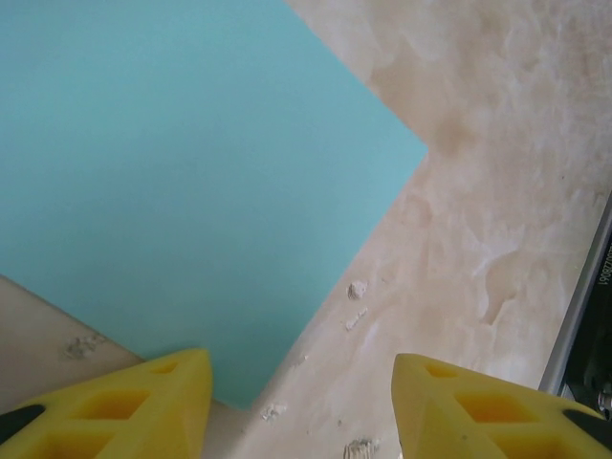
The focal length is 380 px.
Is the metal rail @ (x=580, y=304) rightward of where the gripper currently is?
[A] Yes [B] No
A
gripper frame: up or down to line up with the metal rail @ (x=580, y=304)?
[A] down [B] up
A
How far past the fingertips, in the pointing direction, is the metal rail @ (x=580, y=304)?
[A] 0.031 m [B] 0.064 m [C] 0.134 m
C
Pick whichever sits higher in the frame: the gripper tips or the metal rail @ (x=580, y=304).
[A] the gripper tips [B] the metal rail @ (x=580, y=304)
B
